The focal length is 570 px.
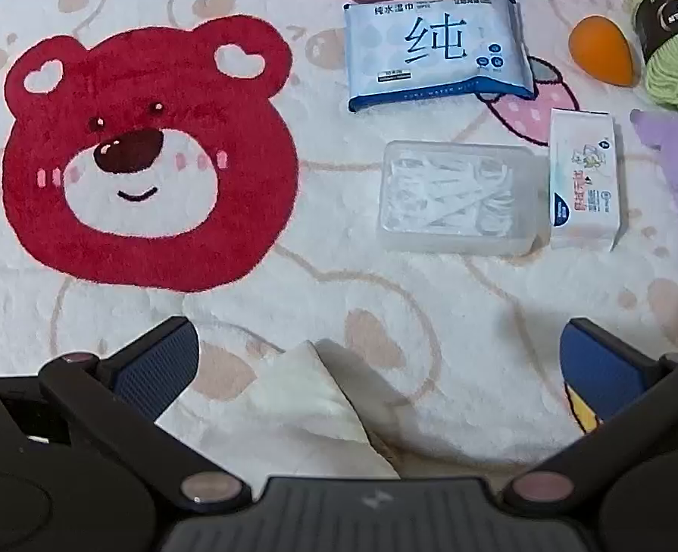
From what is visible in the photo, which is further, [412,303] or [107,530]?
[412,303]

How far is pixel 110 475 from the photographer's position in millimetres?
65

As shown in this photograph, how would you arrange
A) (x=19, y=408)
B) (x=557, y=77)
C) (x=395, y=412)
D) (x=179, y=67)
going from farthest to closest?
1. (x=179, y=67)
2. (x=557, y=77)
3. (x=395, y=412)
4. (x=19, y=408)

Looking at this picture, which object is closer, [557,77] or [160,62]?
[557,77]

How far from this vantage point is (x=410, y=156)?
33.4 cm

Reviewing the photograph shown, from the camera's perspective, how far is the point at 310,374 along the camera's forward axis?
28.7 cm

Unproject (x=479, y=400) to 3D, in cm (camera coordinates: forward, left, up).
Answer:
(29.5, -7.4, -6.9)

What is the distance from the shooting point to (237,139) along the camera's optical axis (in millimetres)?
354

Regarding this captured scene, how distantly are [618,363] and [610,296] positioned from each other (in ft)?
0.72

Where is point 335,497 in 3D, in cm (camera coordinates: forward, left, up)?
(6.1, 0.1, -2.5)

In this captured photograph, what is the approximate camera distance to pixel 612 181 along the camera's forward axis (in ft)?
0.99

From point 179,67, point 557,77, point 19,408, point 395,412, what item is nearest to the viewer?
point 19,408

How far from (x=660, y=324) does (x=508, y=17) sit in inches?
8.75

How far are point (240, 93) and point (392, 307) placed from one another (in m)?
0.18

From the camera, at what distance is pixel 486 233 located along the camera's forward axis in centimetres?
31.7

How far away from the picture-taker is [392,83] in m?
0.34

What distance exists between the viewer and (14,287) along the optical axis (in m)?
0.34

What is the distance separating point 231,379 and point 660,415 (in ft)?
0.86

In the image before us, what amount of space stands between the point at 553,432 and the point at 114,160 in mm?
321

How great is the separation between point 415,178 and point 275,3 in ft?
0.58

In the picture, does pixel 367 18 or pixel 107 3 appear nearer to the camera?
pixel 367 18

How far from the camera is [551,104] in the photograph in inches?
13.31

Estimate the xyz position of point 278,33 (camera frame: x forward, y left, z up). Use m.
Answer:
(0.375, 0.045, 0.170)
